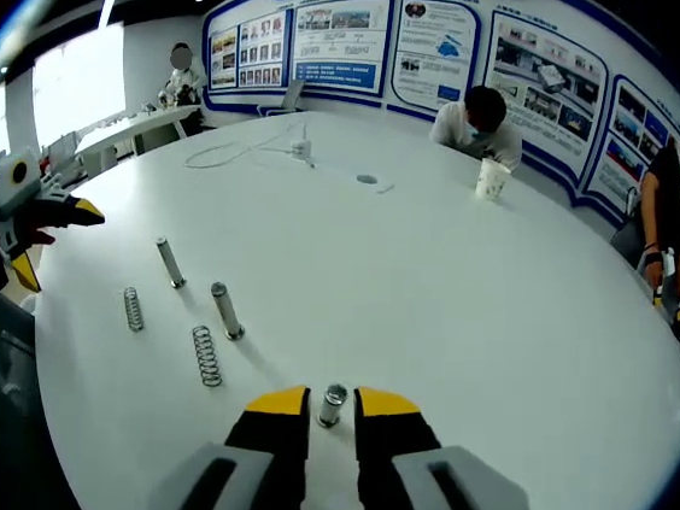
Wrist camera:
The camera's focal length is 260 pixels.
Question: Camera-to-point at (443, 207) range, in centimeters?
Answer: Estimated at 41.8 cm.

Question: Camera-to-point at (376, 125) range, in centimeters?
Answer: Estimated at 94.1 cm.

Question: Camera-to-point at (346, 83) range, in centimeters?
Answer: Estimated at 209.0 cm.

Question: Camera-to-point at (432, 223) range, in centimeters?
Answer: Estimated at 36.9 cm.

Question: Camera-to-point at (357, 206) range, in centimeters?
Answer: Estimated at 38.0 cm.

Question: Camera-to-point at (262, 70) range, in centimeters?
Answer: Estimated at 258.1 cm.

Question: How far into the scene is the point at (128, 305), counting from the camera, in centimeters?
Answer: Approximately 19.4 cm.

